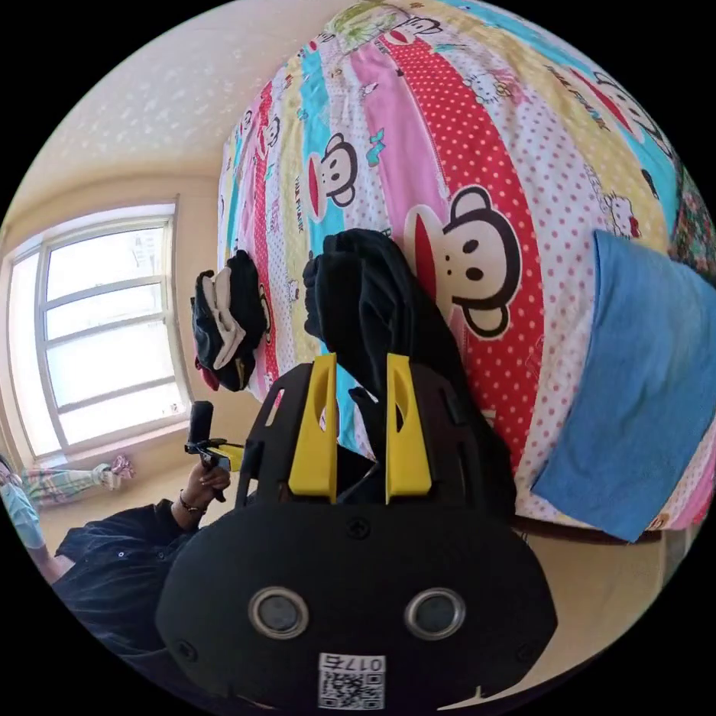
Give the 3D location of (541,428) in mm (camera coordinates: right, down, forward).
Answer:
(211, 79, 183)

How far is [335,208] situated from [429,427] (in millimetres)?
399

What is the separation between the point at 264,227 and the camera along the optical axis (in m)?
0.515

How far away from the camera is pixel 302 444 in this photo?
71mm

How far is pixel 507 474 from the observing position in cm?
20.6

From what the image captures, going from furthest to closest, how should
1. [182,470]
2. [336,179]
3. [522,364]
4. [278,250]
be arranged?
[182,470] → [278,250] → [336,179] → [522,364]

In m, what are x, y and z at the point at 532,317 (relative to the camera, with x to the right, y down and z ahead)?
(0.184, -0.044, 0.180)

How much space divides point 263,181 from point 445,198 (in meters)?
0.590

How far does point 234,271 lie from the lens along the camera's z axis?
1.929ft

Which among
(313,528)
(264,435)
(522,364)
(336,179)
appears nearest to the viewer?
(313,528)

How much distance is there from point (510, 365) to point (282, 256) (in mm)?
513

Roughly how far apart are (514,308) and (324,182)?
0.399m

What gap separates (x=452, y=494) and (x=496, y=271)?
0.232 meters

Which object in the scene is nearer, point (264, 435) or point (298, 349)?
point (264, 435)

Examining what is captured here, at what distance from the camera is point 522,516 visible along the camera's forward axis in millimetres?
196

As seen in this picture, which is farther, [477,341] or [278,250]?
[278,250]

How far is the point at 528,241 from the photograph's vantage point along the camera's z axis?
0.163m

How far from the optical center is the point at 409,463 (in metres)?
0.065

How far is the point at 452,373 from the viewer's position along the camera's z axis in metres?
0.227

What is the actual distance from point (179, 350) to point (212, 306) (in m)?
0.955

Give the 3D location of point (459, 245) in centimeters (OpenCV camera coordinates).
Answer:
(12.0, -13.3, 21.7)

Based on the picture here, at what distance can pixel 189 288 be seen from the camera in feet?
3.492

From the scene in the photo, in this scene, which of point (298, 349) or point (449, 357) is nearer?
point (449, 357)
